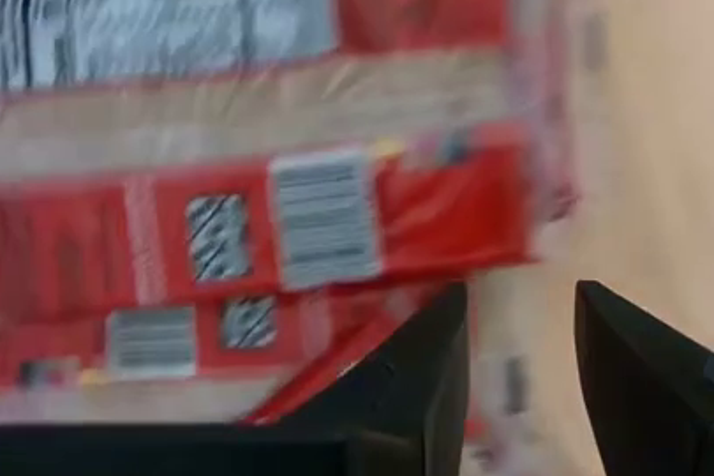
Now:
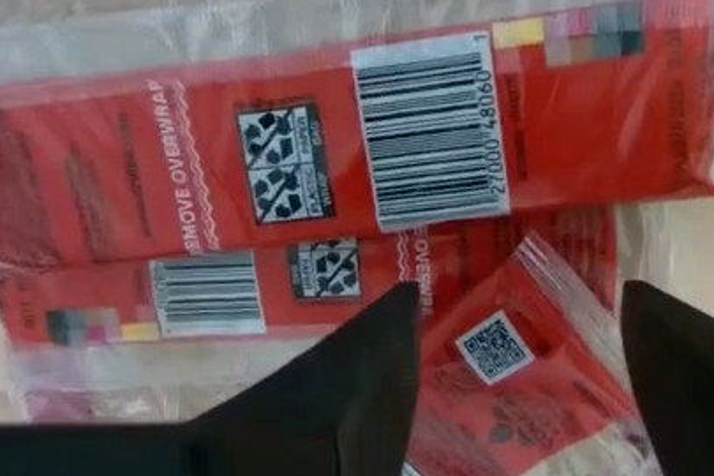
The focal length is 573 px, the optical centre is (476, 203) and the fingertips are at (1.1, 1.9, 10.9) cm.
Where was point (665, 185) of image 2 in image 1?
[495, 254]
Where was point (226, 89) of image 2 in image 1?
[180, 182]
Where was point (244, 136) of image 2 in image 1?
[190, 216]
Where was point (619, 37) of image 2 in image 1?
[456, 151]
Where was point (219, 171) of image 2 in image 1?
[169, 242]
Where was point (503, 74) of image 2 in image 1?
[375, 174]
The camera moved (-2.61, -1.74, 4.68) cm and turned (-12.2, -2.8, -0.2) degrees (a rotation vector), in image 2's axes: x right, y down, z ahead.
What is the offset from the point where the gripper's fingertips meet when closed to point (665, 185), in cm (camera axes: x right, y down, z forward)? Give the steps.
In image 1: (495, 254)
Lens distortion: small
With the camera's turn undone = (495, 254) rotated by (12.2, 2.8, 0.2) degrees = (523, 132)
Shift in x = 523 − 665 = -142 px
Pixels from centre = 523 − 476 = 47 px
Depth = (focal length × move right − pixels from centre × move ahead) ÷ shift = (573 × (-2.61) − 47 × 4.68) ÷ (-142) = (-1495.53 − 219.96) ÷ (-142) = -1715.49 ÷ (-142) = 12.1 cm
Right of the camera = (x − centre x) × depth ÷ focal length = (665 − 476) × 12.1 ÷ 573 = 4.0 cm
Down from the camera = (y − centre y) × depth ÷ focal length = (185 − 203) × 12.1 ÷ 573 = -0.4 cm
Offset = (right, down, depth) − fingertips = (4.0, -0.4, 12.1) − (1.1, 1.9, 10.9) = (2.9, -2.3, 1.2) cm
Between the fingers? no
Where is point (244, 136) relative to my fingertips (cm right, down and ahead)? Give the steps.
In image 1: (190, 216)
Lens distortion: small
With the camera's turn undone = (190, 216) rotated by (12.2, 2.8, 0.2) degrees = (220, 93)
Shift in y = 93 − 136 = -43 px
Pixels from centre = 93 − 203 = -110 px
Depth = (focal length × move down − pixels from centre × move ahead) ÷ shift = (573 × (-1.74) − (-110) × 4.68) ÷ (-43) = (-997.02 − (-514.8)) ÷ (-43) = -482.22 ÷ (-43) = 11.2 cm
Right of the camera = (x − centre x) × depth ÷ focal length = (244 − 476) × 11.2 ÷ 573 = -4.5 cm
Down from the camera = (y − centre y) × depth ÷ focal length = (136 − 203) × 11.2 ÷ 573 = -1.3 cm
Offset = (right, down, depth) − fingertips = (-4.5, -1.3, 11.2) − (1.1, 1.9, 10.9) = (-5.6, -3.2, 0.3) cm
Between the fingers? no
